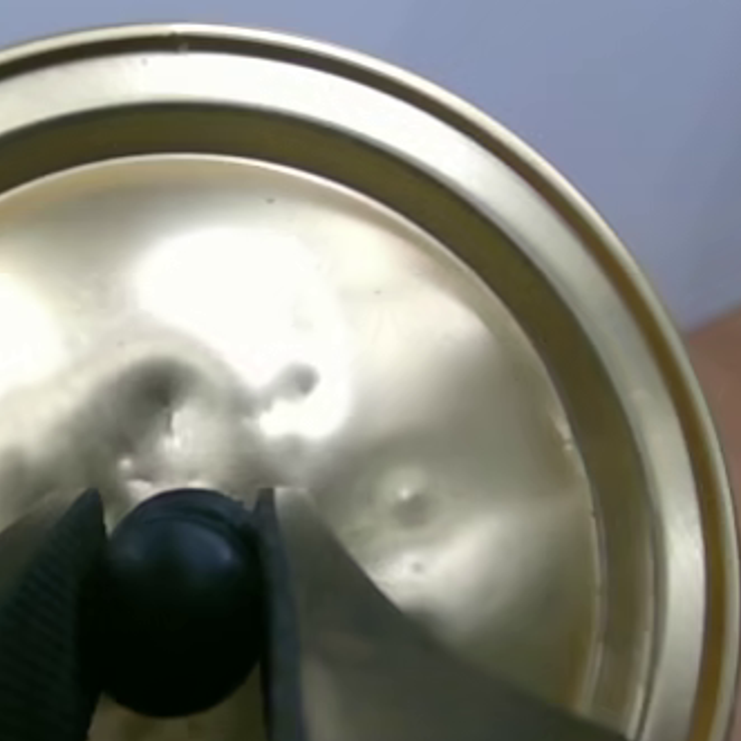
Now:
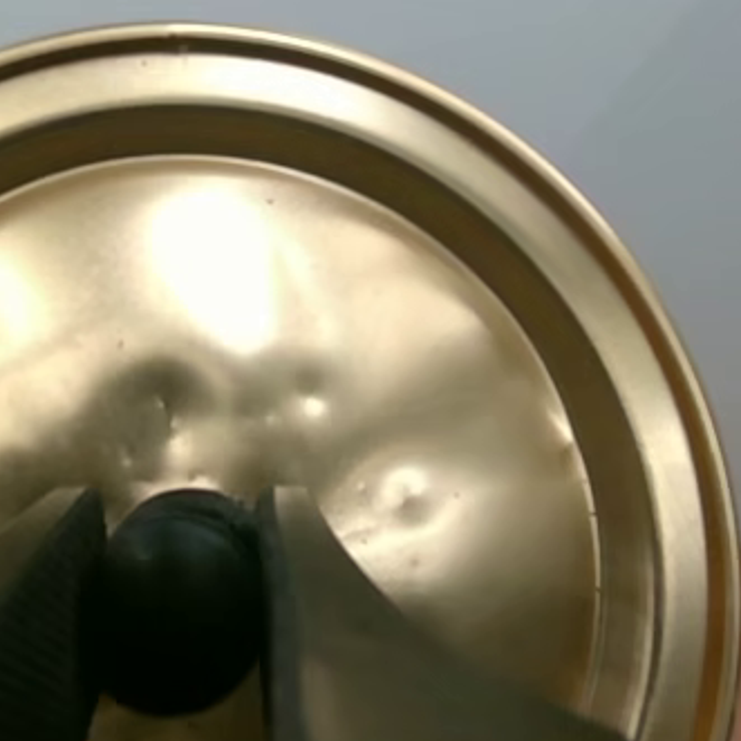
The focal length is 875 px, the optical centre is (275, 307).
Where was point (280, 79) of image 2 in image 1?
moved
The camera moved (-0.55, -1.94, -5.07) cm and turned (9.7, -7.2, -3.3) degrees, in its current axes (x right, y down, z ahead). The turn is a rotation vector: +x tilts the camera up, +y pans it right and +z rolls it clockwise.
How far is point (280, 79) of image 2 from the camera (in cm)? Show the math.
Same point in image 1: it moved, so can't triangulate
Depth by eye ≈ 15.8 cm
